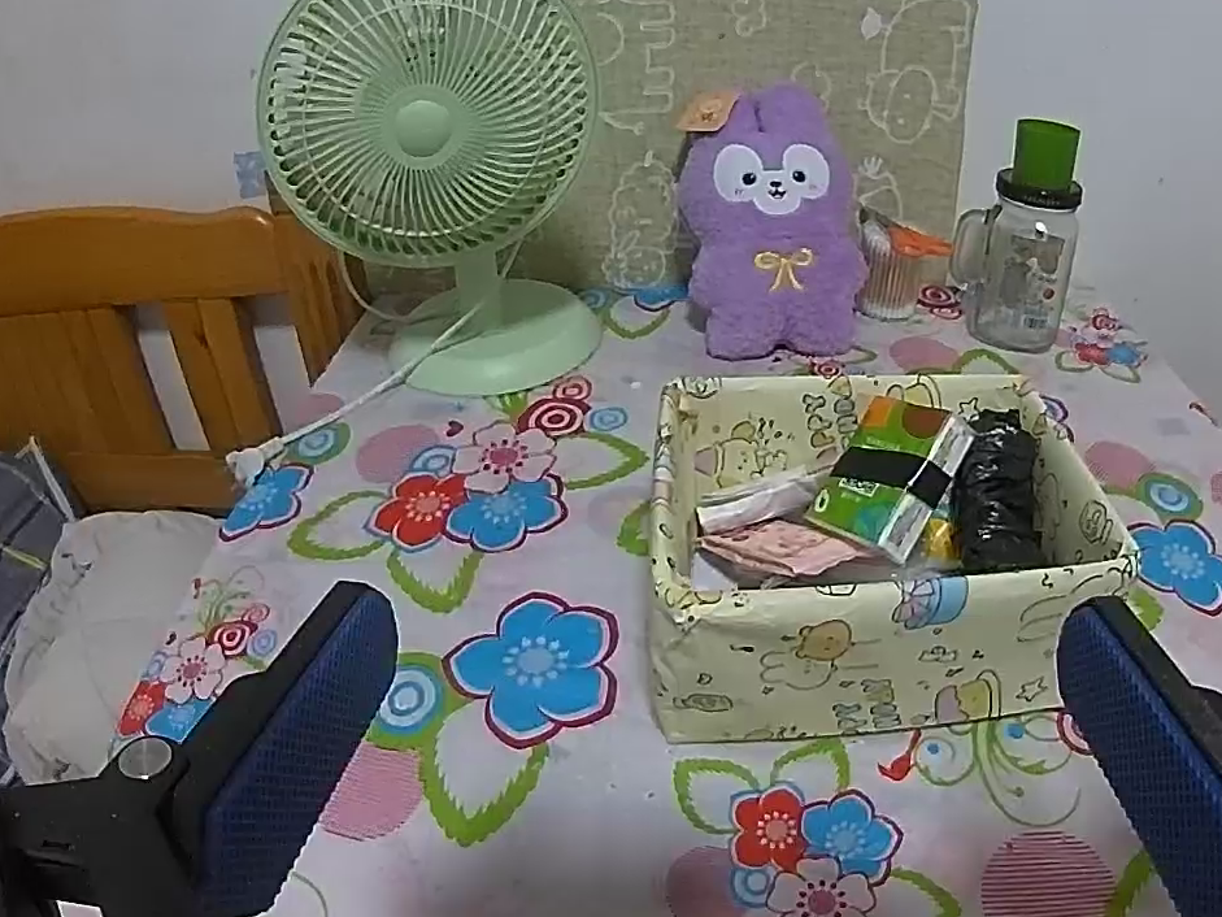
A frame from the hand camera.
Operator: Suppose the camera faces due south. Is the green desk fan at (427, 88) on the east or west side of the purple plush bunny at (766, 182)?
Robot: East
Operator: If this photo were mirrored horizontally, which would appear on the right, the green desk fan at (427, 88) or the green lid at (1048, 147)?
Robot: The green desk fan
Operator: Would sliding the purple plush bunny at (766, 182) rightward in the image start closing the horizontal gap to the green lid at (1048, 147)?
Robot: Yes
